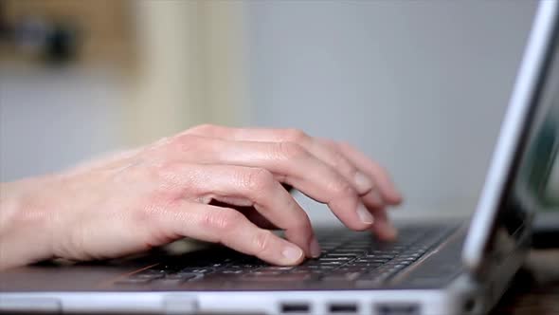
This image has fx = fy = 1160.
Of the laptop keyboard and the spot at column 23, row 201, the more remote from the camera is the spot at column 23, row 201.
The estimated depth of the spot at column 246, row 239 from the camera is 0.497 metres.
The camera's distance to the spot at column 43, row 220 comes out to 0.546 metres.
